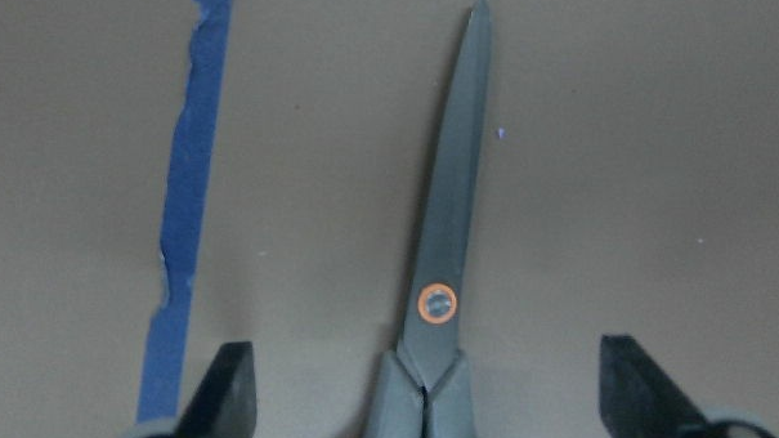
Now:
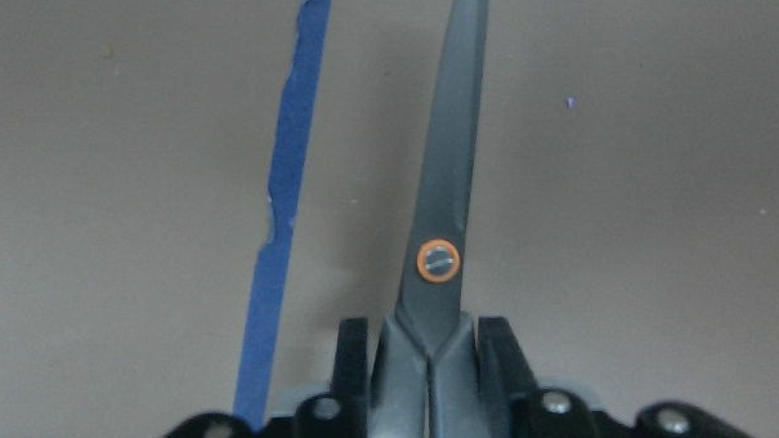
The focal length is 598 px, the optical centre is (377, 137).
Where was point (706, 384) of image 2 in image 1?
hidden
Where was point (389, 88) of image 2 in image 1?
[300, 123]
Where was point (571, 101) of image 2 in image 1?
[502, 132]
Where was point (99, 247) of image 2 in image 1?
out of view
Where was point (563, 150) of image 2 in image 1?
[495, 186]
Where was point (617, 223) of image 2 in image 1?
[554, 263]
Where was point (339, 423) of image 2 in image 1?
on the gripper
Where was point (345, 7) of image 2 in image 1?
[246, 31]
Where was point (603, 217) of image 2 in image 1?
[539, 256]
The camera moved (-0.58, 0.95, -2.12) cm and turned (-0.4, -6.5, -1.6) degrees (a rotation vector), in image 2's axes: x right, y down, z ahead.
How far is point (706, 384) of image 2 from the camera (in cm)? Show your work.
In image 1: hidden, so can't triangulate
Depth ≈ 19.3 cm
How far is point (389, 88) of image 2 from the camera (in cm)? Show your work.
In image 1: (300, 123)
Lens distortion: small
Without the rotation = (300, 123) rotated by (0.4, 6.5, 1.6) degrees = (369, 118)
Parallax in y = 118 − 88 = 30 px
Pixels from centre = 118 − 137 = -19 px
Depth = (focal length × move down − pixels from centre × move ahead) ÷ parallax = (598 × 0.95 − (-19) × (-2.12)) ÷ 30 = (568.1 − 40.28) ÷ 30 = 527.82 ÷ 30 = 17.6 cm
